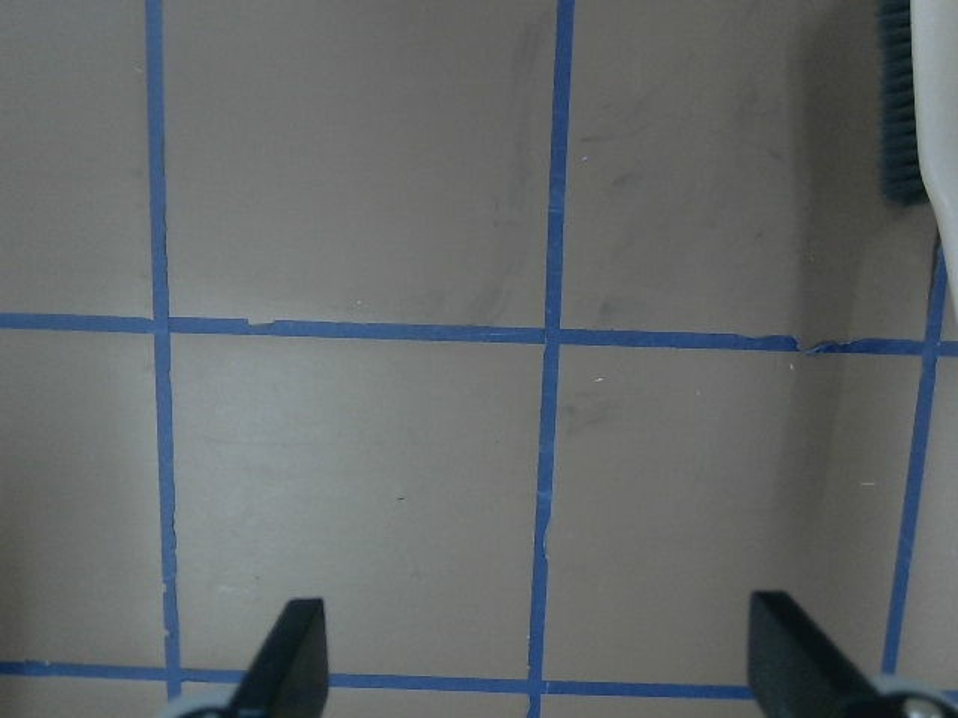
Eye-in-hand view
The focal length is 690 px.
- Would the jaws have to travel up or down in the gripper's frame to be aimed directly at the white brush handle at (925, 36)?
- Up.
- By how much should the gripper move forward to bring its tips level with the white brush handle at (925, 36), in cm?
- 21.7 centimeters.
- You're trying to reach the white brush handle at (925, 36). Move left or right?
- Right.
